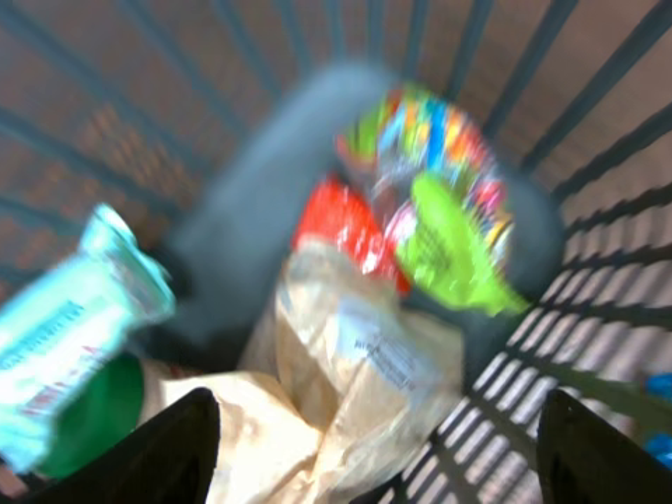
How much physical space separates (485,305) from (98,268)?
0.699 feet

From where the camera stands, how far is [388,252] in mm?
286

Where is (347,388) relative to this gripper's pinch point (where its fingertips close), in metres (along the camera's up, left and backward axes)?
(-0.037, 0.000, -0.143)

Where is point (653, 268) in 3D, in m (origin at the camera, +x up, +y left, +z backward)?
(-0.007, -0.145, -0.196)

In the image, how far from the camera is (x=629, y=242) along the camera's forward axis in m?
0.23

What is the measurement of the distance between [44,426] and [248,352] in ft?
0.38

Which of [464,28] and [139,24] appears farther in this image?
[464,28]

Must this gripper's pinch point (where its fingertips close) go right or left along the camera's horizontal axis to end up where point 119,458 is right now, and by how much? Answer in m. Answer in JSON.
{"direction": "left", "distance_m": 0.038}

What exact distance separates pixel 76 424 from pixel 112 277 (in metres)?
0.07

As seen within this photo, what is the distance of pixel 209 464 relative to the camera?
9.3 cm

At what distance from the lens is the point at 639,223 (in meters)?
0.22

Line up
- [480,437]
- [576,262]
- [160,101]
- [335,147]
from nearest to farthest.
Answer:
[480,437]
[160,101]
[576,262]
[335,147]

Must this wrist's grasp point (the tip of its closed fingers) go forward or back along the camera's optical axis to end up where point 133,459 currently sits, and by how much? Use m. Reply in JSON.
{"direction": "back", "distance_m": 0.027}

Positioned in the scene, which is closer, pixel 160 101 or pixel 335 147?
pixel 160 101

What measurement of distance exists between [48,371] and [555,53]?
293 millimetres

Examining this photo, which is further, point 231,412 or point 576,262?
point 576,262

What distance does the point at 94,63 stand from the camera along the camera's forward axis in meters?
0.21

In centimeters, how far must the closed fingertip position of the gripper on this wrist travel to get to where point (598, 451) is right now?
4.4

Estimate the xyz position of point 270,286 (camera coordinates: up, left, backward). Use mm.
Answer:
(-25, 46, -333)

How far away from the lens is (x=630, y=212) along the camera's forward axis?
9.21 inches

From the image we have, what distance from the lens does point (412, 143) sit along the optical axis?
0.791 ft

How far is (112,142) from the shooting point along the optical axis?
249 millimetres

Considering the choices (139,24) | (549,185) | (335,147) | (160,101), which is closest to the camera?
(139,24)

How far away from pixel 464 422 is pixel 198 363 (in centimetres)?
18.9

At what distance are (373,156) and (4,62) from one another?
0.17 m

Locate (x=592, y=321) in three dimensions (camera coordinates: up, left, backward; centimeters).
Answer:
(-3.4, -12.6, -21.3)

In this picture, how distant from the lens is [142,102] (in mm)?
246
